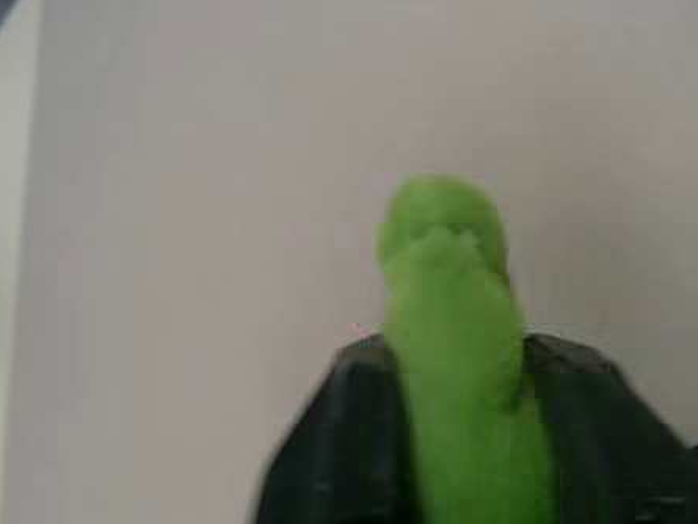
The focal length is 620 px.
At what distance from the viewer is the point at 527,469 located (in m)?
0.068

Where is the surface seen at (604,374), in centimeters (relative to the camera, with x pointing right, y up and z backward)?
(3.3, -1.4, -7.6)

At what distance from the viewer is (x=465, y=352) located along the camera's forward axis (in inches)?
3.03

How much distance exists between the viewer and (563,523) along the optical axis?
0.064 metres

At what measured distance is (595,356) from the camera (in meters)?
0.081

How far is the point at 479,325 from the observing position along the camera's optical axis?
8.0 centimetres

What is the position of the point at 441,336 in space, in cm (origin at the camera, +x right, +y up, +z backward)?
(1.2, -1.0, -7.9)

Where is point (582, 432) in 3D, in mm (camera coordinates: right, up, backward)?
(26, -19, -67)

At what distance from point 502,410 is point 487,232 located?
33 millimetres

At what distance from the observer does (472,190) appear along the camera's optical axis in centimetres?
10.0

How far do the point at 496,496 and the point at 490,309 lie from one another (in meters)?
0.026

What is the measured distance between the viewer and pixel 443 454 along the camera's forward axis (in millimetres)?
70

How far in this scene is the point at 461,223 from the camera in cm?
9.5

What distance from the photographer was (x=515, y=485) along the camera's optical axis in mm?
68
